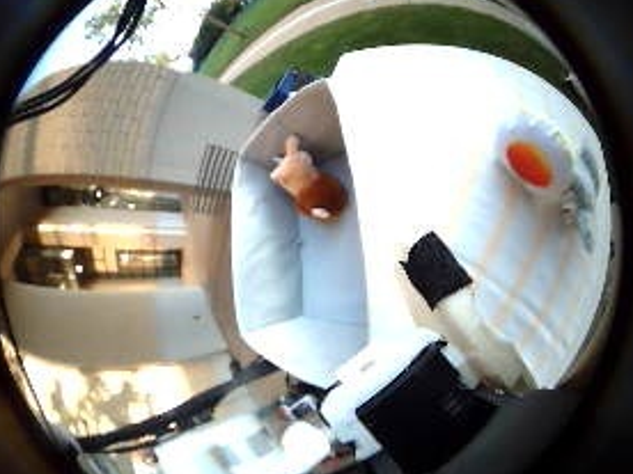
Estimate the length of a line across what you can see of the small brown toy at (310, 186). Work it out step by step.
True size ≈ 13.0 cm
Edges: (285, 159), (336, 214)
Apparent size = sqrt((336 - 285)^2 + (214 - 159)^2) = 75 px
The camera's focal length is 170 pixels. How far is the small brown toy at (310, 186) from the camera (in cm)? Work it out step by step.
Distance from the camera = focal length * true size / apparent size = 170 * 13.0 / 75 = 29.5 cm
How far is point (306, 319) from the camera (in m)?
0.333
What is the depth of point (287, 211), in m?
0.378
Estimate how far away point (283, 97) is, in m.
0.968
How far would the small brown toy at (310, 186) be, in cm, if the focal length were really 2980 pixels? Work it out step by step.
Distance from the camera = focal length * true size / apparent size = 2980 * 13.0 / 75 = 516.5 cm
